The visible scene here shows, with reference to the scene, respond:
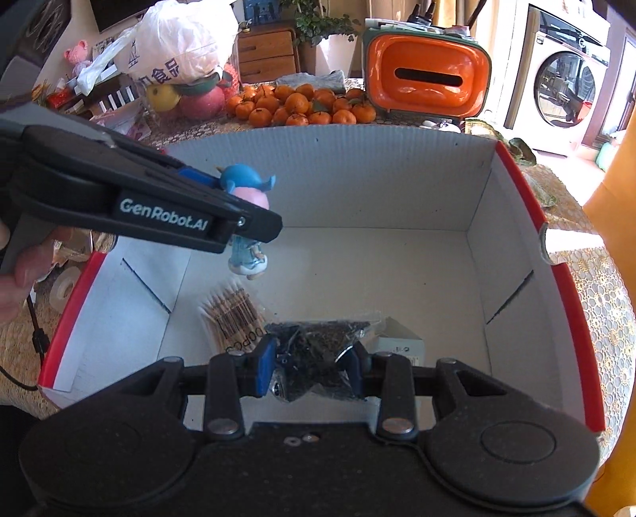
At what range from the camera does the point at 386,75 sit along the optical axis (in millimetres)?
342

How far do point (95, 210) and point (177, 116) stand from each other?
50.8 centimetres

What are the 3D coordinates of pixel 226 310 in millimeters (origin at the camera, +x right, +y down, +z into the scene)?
(-62, 28, 212)

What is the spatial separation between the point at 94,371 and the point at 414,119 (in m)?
0.491

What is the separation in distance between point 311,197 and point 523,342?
0.199 m

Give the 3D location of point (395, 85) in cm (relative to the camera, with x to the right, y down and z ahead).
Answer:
(12.1, -26.7, 35.1)

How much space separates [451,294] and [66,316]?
10.83 inches

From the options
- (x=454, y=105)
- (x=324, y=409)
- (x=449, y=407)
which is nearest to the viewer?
(x=449, y=407)

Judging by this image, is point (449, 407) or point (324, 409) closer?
point (449, 407)

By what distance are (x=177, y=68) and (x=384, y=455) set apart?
52.0 cm

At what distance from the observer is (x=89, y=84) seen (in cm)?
30.5

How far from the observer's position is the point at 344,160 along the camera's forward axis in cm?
21.7

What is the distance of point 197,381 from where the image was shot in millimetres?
83

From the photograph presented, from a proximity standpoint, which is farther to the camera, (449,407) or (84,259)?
(84,259)

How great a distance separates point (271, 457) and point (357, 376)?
0.185 ft

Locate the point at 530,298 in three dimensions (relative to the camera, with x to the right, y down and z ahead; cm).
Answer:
(13.3, 1.5, 14.4)

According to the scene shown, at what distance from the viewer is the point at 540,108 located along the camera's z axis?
994 millimetres

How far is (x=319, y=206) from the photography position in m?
0.259

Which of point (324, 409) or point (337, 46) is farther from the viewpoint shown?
point (337, 46)

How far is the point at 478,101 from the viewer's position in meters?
0.336

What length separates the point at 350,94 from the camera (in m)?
0.408

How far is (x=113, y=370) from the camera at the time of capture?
164 mm

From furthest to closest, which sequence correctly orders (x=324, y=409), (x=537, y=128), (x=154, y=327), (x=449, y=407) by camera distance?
(x=537, y=128) > (x=154, y=327) > (x=324, y=409) > (x=449, y=407)
